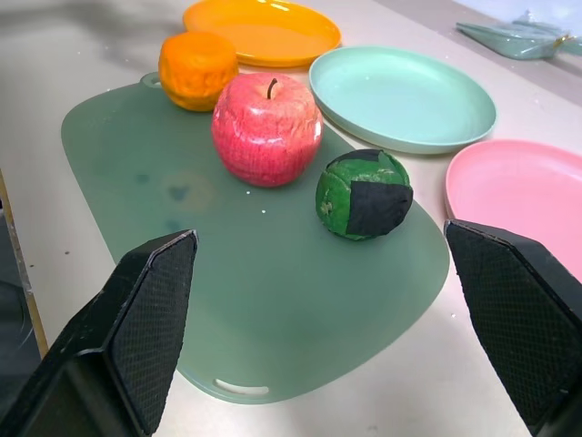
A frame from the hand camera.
I want to know how far the green fruit at (364,193) is from the camera. (Unit: mm) 213 mm
Report the depth value at point (551,110). (Unit: mm) 435 mm
For this image, is the camera closer to point (343,366) or not, when compared with point (264,279)? yes
how far is it the green fruit at (364,193) to point (340,111)
(Unit: mm) 176 mm
Is point (249,261) more remote from the camera than point (400,125)? no
Give me the direct distance from point (343,366) to point (217,410). (Unit: mm) 67 mm
